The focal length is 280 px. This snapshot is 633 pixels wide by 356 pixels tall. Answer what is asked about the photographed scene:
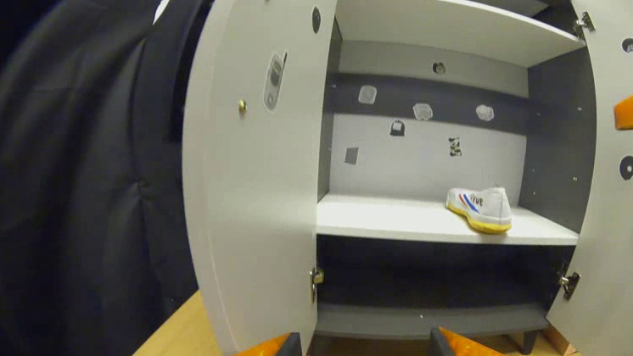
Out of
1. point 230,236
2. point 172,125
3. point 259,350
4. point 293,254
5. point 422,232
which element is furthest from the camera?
point 172,125

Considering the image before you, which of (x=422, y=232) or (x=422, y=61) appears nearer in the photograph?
(x=422, y=232)

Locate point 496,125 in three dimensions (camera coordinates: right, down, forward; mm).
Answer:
(466, -176, 596)

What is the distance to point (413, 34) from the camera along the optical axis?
1.783 feet

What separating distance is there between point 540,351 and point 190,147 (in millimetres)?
714

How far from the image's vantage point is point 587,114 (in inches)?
12.13

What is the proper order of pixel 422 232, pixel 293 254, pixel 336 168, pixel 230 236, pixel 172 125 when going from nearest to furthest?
pixel 230 236 → pixel 293 254 → pixel 422 232 → pixel 336 168 → pixel 172 125

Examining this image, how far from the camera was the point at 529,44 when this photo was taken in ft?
1.329

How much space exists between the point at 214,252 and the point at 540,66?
2.661ft

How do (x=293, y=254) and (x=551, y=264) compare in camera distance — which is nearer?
(x=293, y=254)

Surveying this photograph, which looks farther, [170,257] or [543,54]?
[170,257]

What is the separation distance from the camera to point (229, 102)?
0.466 ft

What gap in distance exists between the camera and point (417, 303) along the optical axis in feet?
1.429

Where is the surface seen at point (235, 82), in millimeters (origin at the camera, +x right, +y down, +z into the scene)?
(-48, -63, 144)

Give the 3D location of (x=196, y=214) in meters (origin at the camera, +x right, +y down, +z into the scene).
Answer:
(-0.063, 0.019, 0.130)

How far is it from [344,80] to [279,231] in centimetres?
53.4

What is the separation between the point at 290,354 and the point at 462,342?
0.092 m

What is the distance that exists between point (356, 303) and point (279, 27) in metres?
0.494

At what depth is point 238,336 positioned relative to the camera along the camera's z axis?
14.8 cm

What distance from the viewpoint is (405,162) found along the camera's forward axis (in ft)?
2.149

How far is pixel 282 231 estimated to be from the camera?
0.251 meters

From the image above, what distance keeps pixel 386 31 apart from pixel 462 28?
18.1 cm

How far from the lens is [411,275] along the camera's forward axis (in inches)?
21.78
